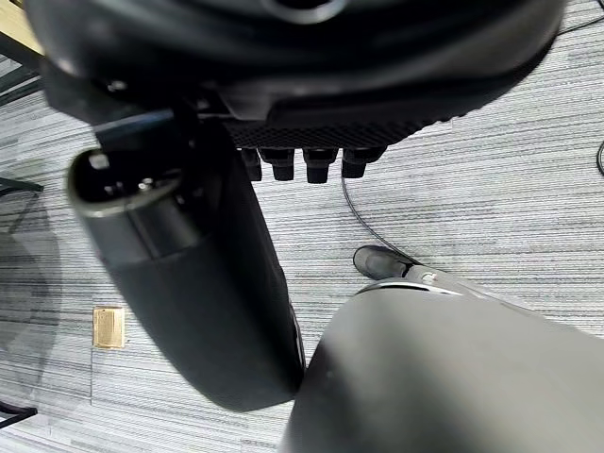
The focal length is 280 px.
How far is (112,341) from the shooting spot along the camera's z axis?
809 mm

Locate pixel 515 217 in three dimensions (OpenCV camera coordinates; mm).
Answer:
(415, -33, 552)

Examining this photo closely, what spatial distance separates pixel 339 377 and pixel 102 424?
3.330 feet

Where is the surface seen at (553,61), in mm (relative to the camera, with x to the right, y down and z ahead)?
(493, -337, 549)

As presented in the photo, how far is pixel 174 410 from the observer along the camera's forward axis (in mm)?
726

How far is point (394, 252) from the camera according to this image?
603mm

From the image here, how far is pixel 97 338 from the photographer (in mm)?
827

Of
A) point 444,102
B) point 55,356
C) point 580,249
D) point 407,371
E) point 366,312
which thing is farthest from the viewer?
point 55,356

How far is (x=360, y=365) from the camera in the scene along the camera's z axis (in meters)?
0.102

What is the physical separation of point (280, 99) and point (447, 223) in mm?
601

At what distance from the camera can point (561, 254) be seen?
0.527 meters

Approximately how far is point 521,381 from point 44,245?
4.083 feet

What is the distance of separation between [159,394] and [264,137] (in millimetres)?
877

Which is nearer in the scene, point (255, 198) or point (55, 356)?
point (255, 198)

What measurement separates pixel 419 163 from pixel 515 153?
17.6cm

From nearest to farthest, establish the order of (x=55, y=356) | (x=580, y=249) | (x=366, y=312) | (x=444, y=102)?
(x=444, y=102) → (x=366, y=312) → (x=580, y=249) → (x=55, y=356)

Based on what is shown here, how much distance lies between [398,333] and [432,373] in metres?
0.022

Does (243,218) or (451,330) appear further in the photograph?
(451,330)

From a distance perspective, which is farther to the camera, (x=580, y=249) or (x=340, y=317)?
(x=580, y=249)

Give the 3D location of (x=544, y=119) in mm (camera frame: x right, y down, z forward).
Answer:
(469, -222, 548)

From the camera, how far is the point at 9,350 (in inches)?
37.21

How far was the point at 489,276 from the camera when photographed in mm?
557

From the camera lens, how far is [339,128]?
0.251ft
